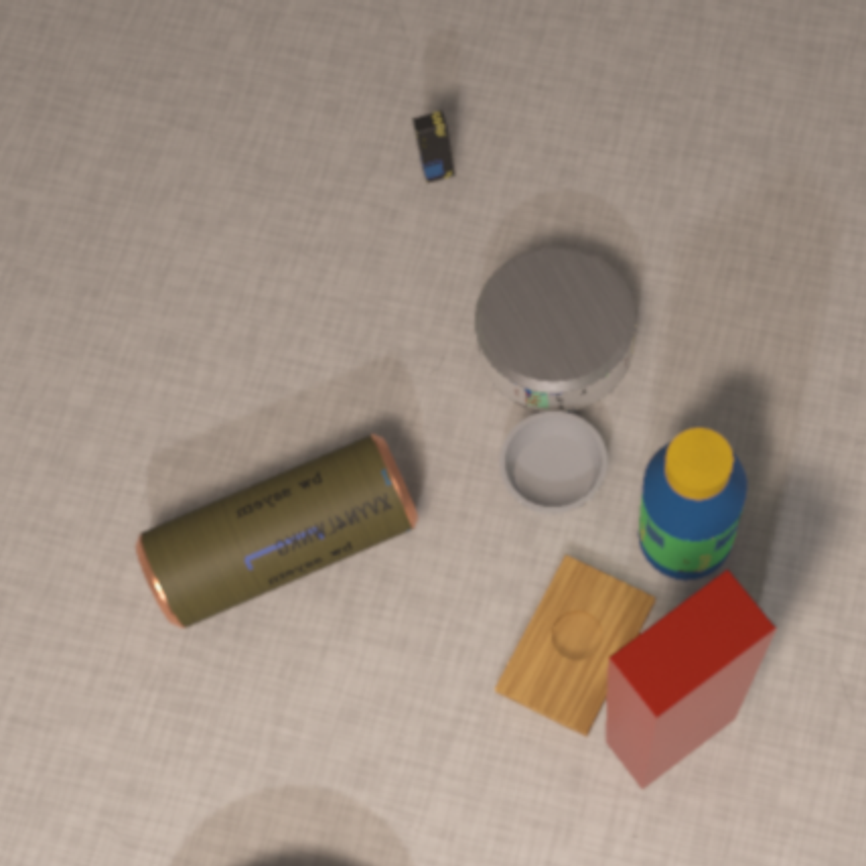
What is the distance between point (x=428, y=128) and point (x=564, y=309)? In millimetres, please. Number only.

124

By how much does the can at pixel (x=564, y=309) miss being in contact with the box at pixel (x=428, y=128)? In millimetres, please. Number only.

77

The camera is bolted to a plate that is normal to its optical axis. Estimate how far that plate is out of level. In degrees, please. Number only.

23

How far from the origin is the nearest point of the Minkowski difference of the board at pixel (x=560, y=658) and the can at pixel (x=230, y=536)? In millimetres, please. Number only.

74

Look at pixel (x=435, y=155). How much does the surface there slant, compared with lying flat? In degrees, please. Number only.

90

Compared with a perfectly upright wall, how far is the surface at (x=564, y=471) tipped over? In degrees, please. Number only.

90

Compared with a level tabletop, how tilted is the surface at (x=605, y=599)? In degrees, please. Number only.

0

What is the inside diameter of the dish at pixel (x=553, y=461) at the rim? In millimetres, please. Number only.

51

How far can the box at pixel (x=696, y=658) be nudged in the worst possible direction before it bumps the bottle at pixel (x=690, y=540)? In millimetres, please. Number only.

49

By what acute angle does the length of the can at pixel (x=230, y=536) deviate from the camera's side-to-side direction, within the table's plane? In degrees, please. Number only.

23

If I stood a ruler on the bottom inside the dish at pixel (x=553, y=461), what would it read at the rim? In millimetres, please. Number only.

15

